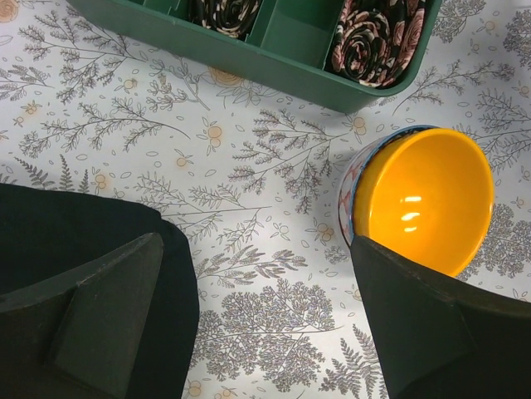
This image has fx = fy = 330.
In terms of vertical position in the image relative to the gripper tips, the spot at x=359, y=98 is further up.
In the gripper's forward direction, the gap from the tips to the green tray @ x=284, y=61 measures 5.5 inches.
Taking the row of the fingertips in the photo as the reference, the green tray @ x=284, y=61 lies above it.
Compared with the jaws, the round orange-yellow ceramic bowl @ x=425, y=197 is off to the right.
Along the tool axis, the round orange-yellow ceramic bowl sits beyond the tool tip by 3.3 inches.
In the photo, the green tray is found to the right of the gripper.
